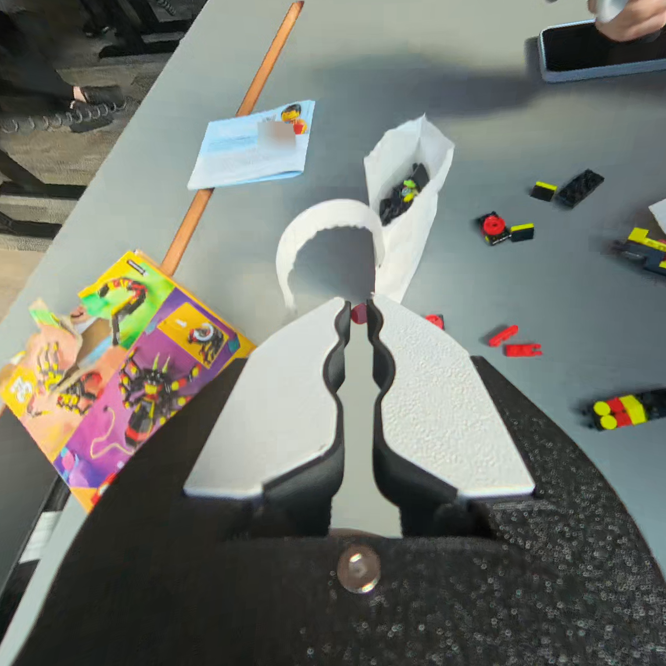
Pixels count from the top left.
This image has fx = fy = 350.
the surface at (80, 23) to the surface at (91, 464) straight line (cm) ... 329.9
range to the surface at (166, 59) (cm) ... 194.7
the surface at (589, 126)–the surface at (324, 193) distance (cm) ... 23.9
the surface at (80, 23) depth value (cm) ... 236.6
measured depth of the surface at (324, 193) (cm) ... 33.4
